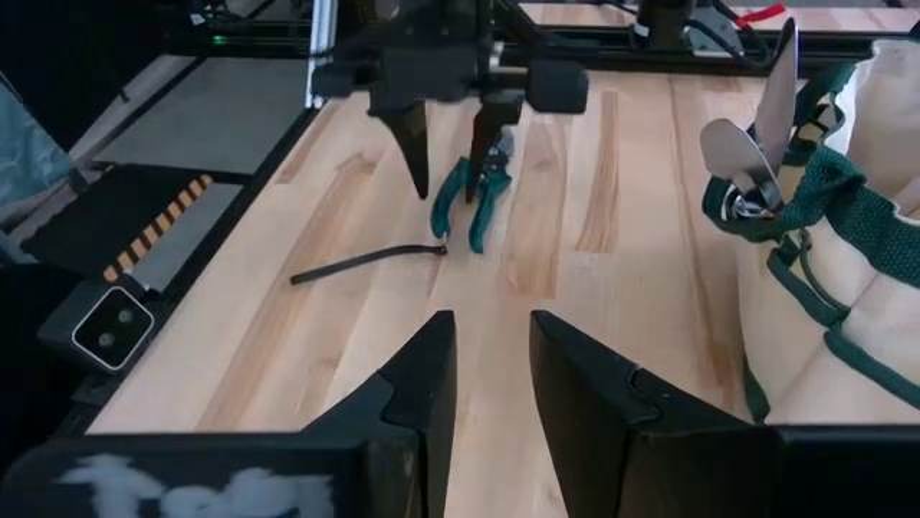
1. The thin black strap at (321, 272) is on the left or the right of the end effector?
Left.
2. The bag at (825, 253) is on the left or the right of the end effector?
Right.
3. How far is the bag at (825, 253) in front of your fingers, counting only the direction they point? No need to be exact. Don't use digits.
Eight centimetres.
